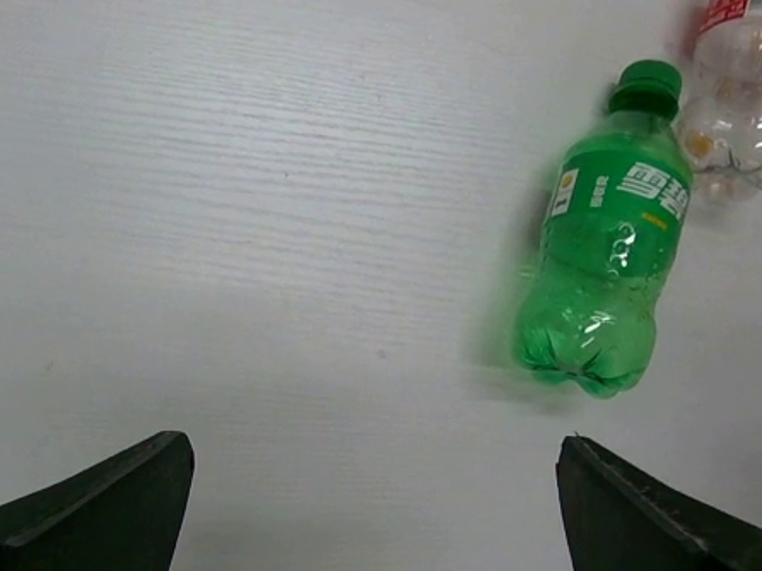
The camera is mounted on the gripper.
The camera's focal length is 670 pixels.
> Distance of the green bottle at (610, 231) from the lens?
approx. 282 millimetres
> How about the green bottle at (610, 231), does it exceed 32 millimetres across?
yes
